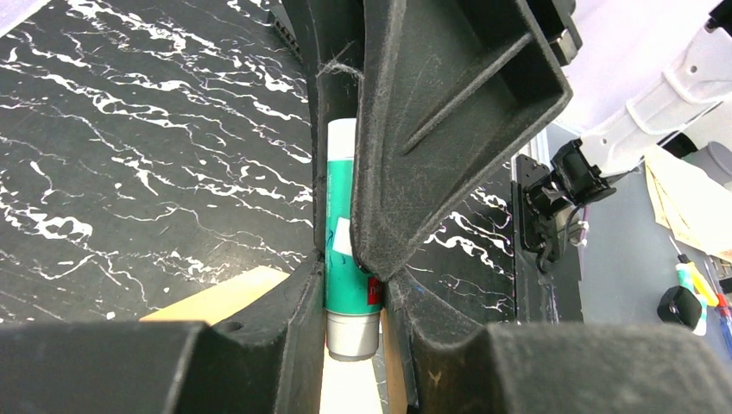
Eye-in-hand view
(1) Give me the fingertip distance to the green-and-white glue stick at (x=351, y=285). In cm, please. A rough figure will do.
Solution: 4 cm
